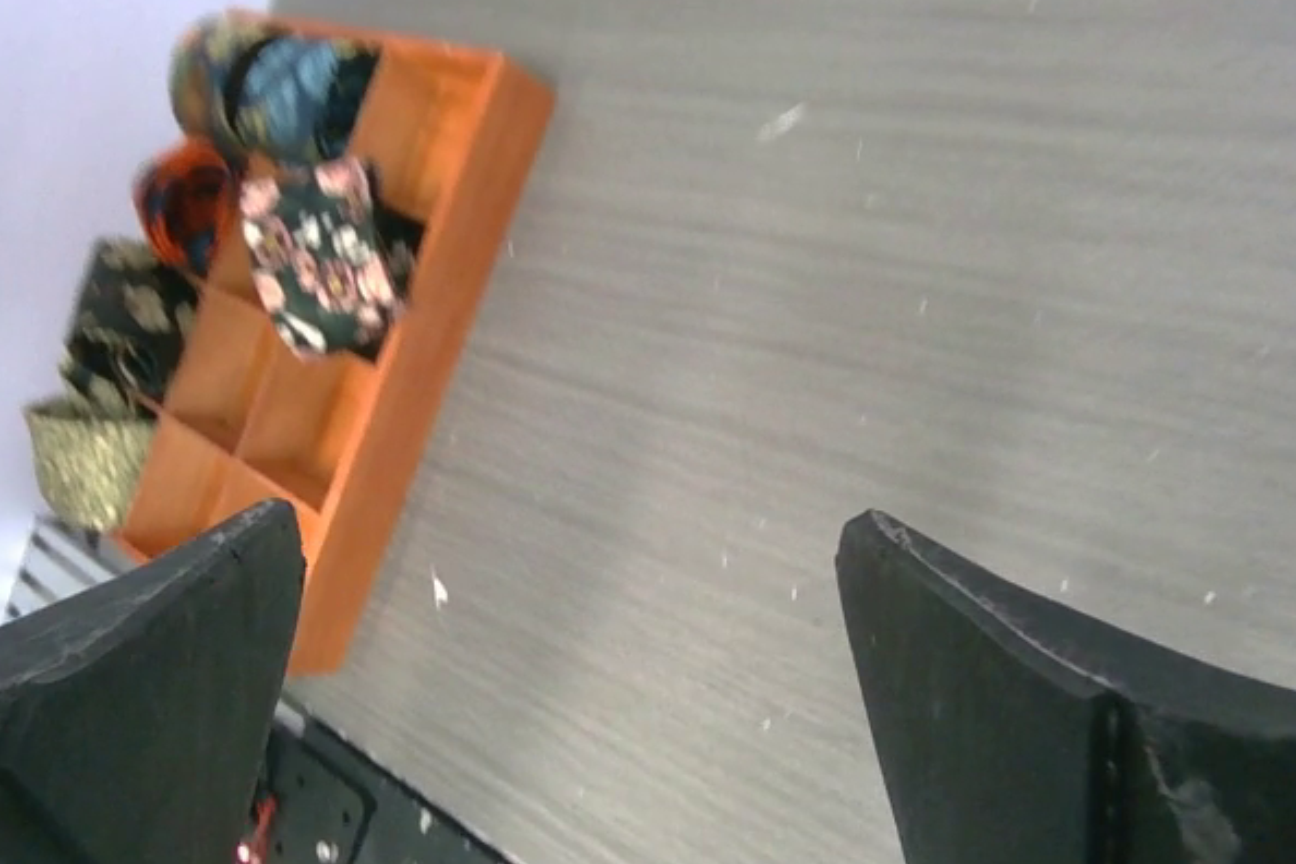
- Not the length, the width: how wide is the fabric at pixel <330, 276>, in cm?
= 8.1
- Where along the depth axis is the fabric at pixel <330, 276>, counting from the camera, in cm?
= 46.8
